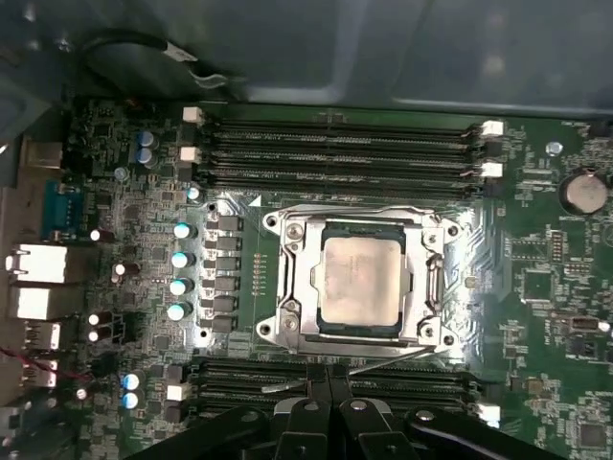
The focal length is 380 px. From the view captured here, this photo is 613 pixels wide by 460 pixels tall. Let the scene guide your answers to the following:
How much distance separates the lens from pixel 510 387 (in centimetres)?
19.2

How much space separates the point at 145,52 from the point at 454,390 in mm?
213

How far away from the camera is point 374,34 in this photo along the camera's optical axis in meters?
0.139

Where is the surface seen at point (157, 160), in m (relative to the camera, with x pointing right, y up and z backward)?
(-0.078, 0.039, -0.201)

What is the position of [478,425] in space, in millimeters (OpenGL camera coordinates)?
(47, -52, -103)

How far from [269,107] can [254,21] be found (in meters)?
0.064

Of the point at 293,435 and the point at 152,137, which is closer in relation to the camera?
the point at 293,435

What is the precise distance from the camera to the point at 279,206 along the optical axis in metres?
0.199

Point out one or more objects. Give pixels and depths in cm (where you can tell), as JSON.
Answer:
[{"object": "cpu cover", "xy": [297, 287], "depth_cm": 19.1}, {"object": "thin wire locking lever", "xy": [390, 361]}]

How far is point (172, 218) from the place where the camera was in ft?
0.655

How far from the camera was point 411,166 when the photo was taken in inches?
7.79

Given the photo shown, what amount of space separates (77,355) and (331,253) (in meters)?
0.143

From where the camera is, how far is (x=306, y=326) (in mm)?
189

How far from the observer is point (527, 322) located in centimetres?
19.4

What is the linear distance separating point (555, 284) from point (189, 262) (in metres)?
0.188

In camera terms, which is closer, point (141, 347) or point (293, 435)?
point (293, 435)

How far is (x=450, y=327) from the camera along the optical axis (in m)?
0.193

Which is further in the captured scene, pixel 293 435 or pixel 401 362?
pixel 401 362
